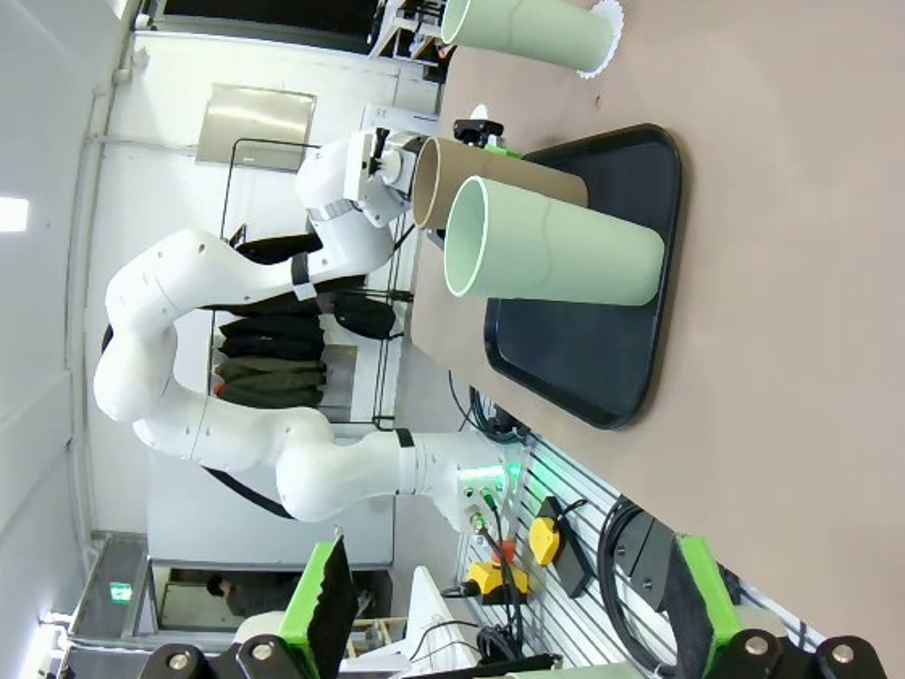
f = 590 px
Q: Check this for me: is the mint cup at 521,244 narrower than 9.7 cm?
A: Yes.
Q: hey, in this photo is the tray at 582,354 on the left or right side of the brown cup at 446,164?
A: Right.
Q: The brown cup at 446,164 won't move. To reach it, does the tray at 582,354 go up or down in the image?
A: Up.
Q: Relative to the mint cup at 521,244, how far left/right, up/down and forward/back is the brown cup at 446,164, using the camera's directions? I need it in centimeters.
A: Left: 5.9 cm, then up: 10.0 cm, then forward: 10.3 cm.
